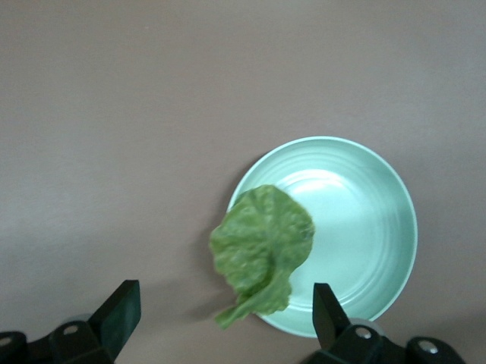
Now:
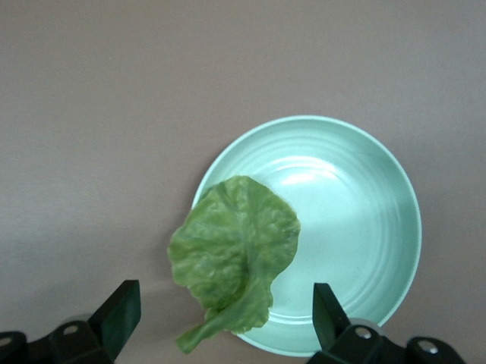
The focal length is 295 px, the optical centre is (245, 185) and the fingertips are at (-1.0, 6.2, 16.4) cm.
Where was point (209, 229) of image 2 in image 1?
[241, 228]
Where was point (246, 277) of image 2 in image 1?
[272, 268]
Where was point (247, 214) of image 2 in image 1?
[272, 217]
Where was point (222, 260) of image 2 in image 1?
[252, 254]
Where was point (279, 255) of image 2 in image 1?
[297, 252]
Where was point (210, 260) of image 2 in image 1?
[243, 254]
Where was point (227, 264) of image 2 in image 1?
[256, 257]
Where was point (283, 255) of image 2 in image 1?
[300, 252]
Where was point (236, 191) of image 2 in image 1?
[264, 197]
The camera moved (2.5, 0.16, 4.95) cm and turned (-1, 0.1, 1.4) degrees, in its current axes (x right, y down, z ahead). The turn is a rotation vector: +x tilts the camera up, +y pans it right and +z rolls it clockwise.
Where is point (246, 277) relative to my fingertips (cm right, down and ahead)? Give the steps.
Match in image 1: (272, 268)
Lens distortion: small
Corrected for the turn = (272, 268) rotated by (1, -0.1, -1.4) degrees = (273, 262)
Shift in x = 273 − 246 = 27 px
Pixels from centre = 273 − 245 = 28 px
Depth = (focal length × move right − pixels from centre × move ahead) / shift = (295 × 2.5 − 28 × 4.95) / 27 = (737.5 − 138.6) / 27 = 598.9 / 27 = 22.2 cm
Right of the camera = (x − centre x) × depth / focal length = (246 − 245) × 22.2 / 295 = 0.1 cm
Down from the camera = (y − centre y) × depth / focal length = (277 − 185) × 22.2 / 295 = 6.9 cm
From the fingertips = (right, down, depth) − fingertips = (0.1, 6.9, 22.2) − (-1.0, 6.2, 16.4) = (1.1, 0.7, 5.8) cm
Is that point where the fingertips would close? no
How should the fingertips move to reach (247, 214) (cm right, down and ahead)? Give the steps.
Match in image 1: (272, 217)
Lens distortion: small
Corrected for the turn = (272, 217) rotated by (1, -0.1, -1.4) degrees = (272, 211)
Shift in x = 272 − 247 = 25 px
Pixels from centre = 272 − 245 = 27 px
Depth = (focal length × move right − pixels from centre × move ahead) / shift = (295 × 2.5 − 27 × 4.95) / 25 = (737.5 − 133.65) / 25 = 603.85 / 25 = 24.2 cm
Right of the camera = (x − centre x) × depth / focal length = (247 − 245) × 24.2 / 295 = 0.2 cm
Down from the camera = (y − centre y) × depth / focal length = (214 − 185) × 24.2 / 295 = 2.4 cm
From the fingertips = (right, down, depth) − fingertips = (0.2, 2.4, 24.2) − (-1.0, 6.2, 16.4) = (1.2, -3.8, 7.8) cm
Is that point where the fingertips would close? no
